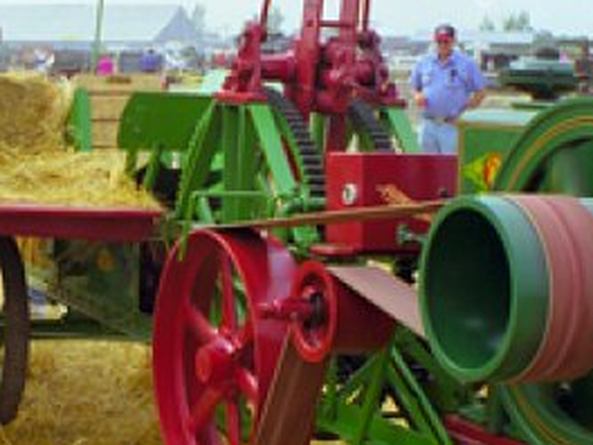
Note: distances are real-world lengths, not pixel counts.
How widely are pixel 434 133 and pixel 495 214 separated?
8.40 meters

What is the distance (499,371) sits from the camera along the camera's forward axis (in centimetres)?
246

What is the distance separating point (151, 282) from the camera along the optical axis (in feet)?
16.8

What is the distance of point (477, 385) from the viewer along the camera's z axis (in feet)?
8.99

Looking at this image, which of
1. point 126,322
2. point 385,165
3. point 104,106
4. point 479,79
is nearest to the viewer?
point 385,165

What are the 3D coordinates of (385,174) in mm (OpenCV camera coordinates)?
(229, -126, 3532)

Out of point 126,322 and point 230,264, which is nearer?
point 230,264

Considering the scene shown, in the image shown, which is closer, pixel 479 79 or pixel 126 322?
pixel 126 322

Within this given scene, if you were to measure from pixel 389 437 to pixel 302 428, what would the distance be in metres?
0.24

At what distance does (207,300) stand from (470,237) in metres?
1.76

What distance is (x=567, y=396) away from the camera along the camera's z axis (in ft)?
9.25

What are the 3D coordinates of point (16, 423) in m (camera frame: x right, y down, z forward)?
(-1.24, 0.90, 5.94)

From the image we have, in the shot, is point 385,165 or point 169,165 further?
point 169,165

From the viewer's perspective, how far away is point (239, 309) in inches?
156

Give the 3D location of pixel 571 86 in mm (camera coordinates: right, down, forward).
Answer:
(713, -356, 3579)

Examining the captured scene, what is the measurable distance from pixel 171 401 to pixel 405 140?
1122 mm

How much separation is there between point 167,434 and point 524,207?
83.0 inches

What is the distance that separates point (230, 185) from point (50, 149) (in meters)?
2.05

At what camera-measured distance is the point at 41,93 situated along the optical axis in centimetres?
632

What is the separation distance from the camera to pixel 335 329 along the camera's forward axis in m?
3.29

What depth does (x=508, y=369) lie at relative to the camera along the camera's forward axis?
245 cm

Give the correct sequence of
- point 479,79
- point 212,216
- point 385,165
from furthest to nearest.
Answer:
1. point 479,79
2. point 212,216
3. point 385,165

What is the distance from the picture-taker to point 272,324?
12.0ft
